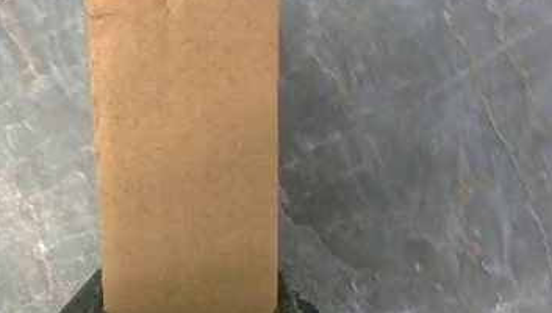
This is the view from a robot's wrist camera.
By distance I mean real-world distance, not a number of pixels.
Distance of pixel [13, 38] relative to pixel [110, 241]?
approx. 15.1cm
nearer the camera? pixel [82, 151] or pixel [110, 241]
pixel [110, 241]
What is the Euclidean distance between pixel [286, 232] and pixel [477, 152]?
approx. 7.8cm
Would pixel [477, 152] be farther from the viewpoint than pixel [238, 21]?
yep
What distance is there between pixel [82, 151] and pixel [238, 21]?
approx. 15.2cm
